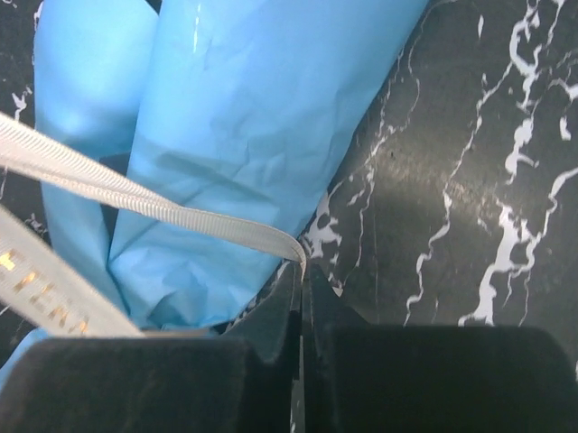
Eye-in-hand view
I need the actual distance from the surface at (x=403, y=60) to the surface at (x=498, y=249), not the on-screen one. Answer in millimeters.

114

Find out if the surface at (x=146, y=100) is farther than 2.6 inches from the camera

yes

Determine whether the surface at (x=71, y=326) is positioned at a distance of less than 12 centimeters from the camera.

no

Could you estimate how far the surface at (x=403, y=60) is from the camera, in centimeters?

21.1

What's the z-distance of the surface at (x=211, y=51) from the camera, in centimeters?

13.1

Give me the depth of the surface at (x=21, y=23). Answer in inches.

10.5

